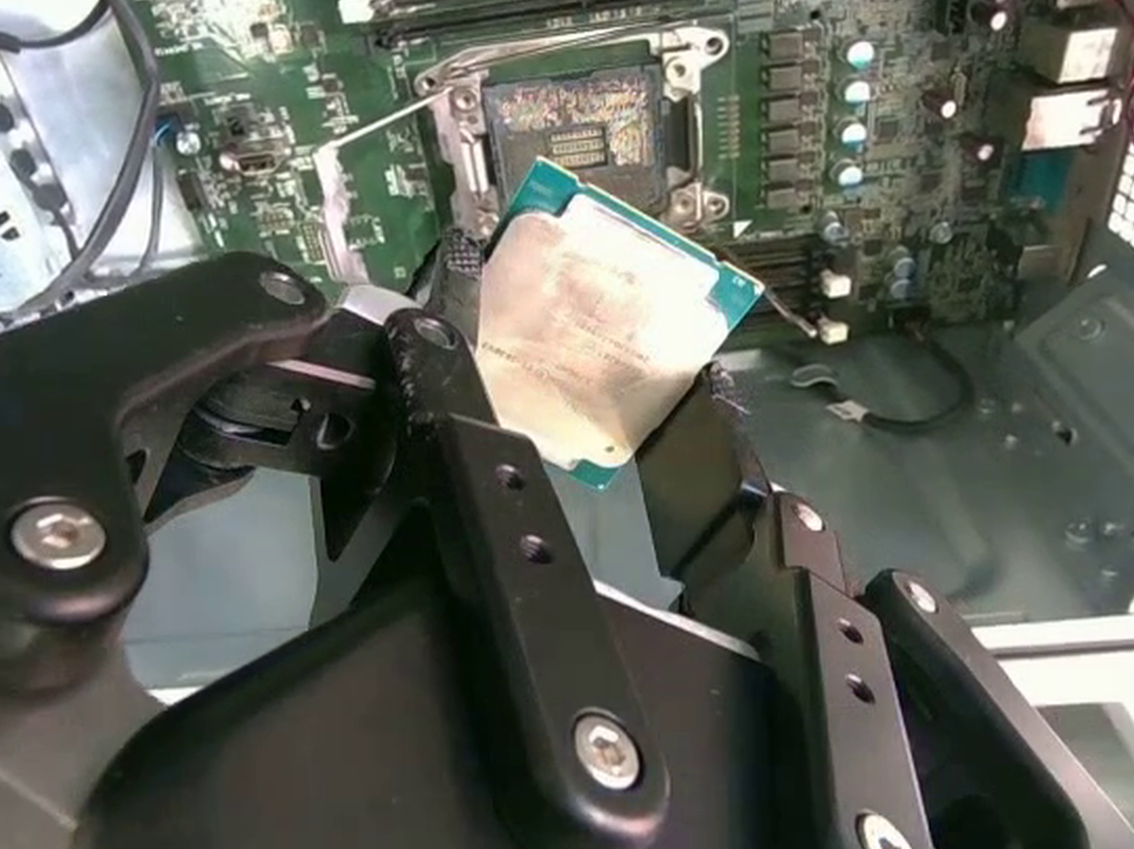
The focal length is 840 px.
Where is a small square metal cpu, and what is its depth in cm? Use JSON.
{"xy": [606, 311], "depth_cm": 14.0}
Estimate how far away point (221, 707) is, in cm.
5.9
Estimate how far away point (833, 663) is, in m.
0.086
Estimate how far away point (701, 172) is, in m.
0.285
